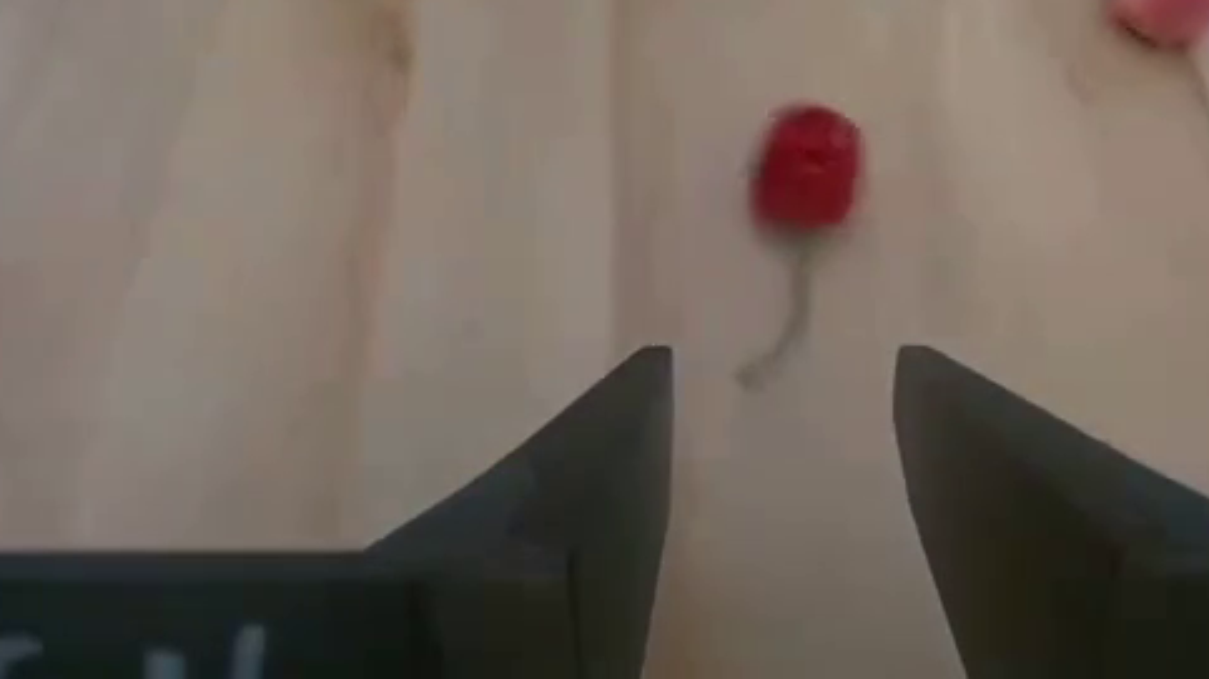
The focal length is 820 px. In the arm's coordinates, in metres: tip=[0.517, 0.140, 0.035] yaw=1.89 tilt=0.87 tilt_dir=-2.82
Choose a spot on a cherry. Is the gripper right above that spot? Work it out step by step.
Cherry: pixel (806, 169)
Where the gripper would land: (776, 448)
Error right in the picture ≈ 0.006 m
Error up in the picture ≈ 0.050 m
Picture right, in the arm's axes = (cos(yaw), sin(yaw)) = (cos(1.89), sin(1.89)) = (-0.314, 0.949)
Picture up, in the arm's axes = (-sin(yaw), cos(yaw)) = (-0.949, -0.314)
Move = error right × picture right + error up × picture up = 0.006 × (-0.314, 0.949) + 0.050 × (-0.949, -0.314) = (-0.049, -0.010) m
New position = tip + move = (0.517, 0.140) + (-0.049, -0.010) = (0.468, 0.130) m
Length of the move = √((-0.049)² + (-0.010)²) = 0.050 m
Lined up (within 0.02 m)? 0.050 ≥ 0.02, so no
